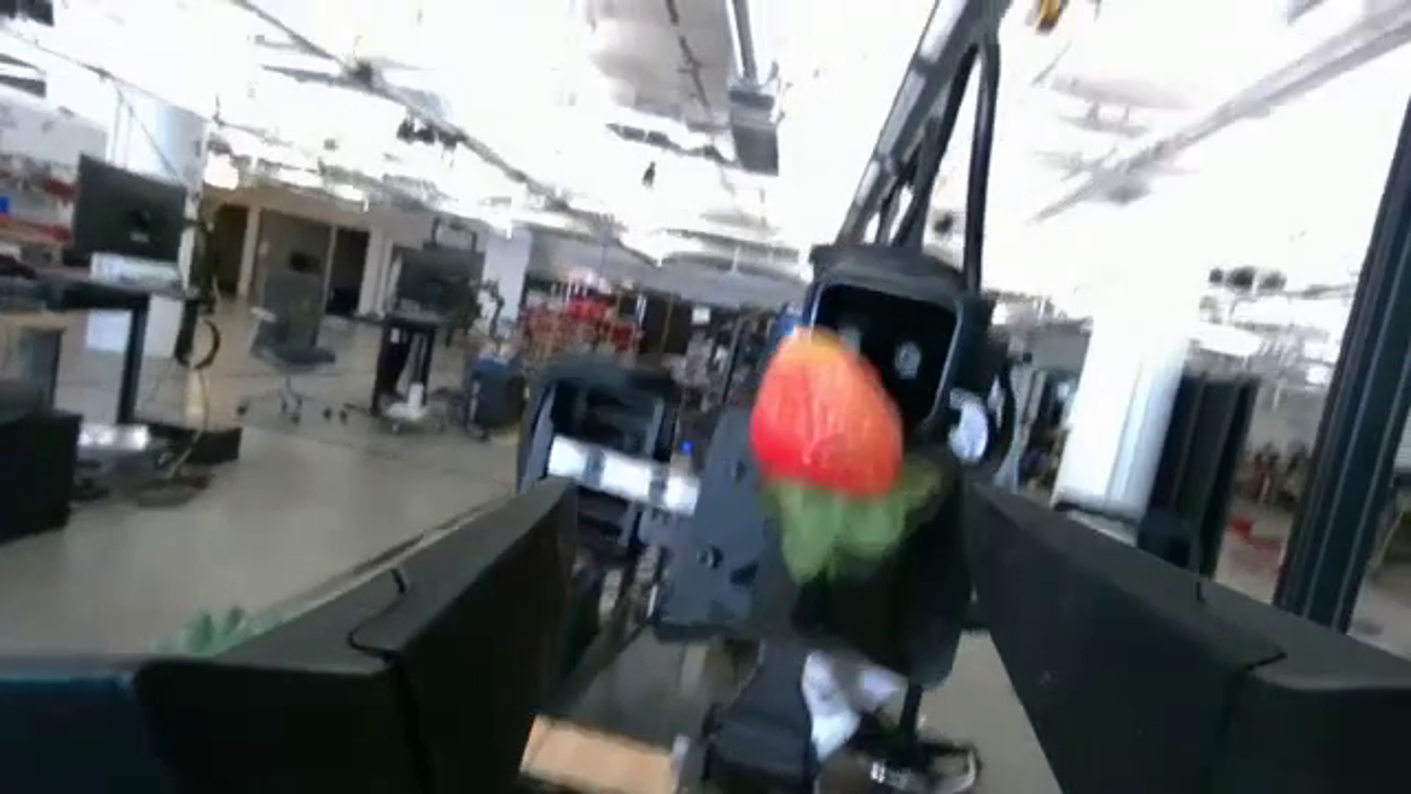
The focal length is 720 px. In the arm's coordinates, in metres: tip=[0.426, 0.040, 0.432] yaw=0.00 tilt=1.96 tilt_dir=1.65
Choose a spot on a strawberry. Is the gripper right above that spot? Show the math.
Strawberry: at (827, 420)
Where the gripper would land: (775, 527)
Offset right in the picture ≈ 0.004 m
Offset up in the picture ≈ -0.009 m (measured in the arm's xy plane; from this camera angle, the point appears above the landing spot)
Picture right, in the arm's axes = (cos(yaw), sin(yaw)) = (cos(0.00), sin(0.00)) = (1.000, 0.000)
Picture up, in the arm's axes = (-sin(yaw), cos(yaw)) = (0.000, 1.000)
Move = offset right × picture right + offset up × picture up = 0.004 × (1.000, 0.000) + (-0.009) × (0.000, 1.000) = (0.004, -0.009) m
Goal = tip + move = (0.426, 0.040) + (0.004, -0.009) = (0.430, 0.031) m
Length of the move = √(0.004² + (-0.009)²) = 0.010 m
Lined up (within 0.02 m)? 0.010 < 0.02, so yes
